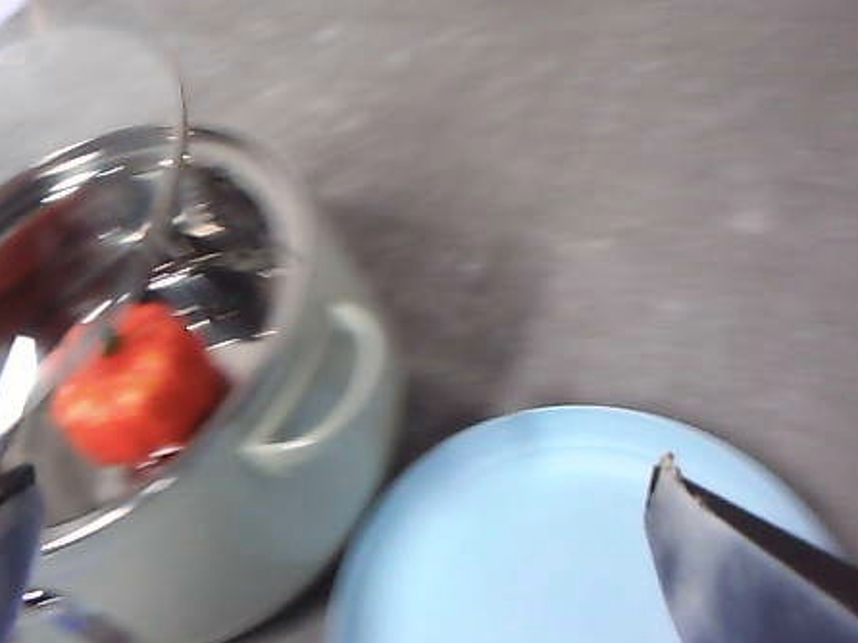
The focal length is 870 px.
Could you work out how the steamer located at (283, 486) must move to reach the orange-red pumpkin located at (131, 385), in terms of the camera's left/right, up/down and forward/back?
2.8 inches to the left, 1.4 inches up, 1.6 inches forward

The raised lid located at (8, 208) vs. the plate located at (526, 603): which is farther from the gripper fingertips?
the raised lid

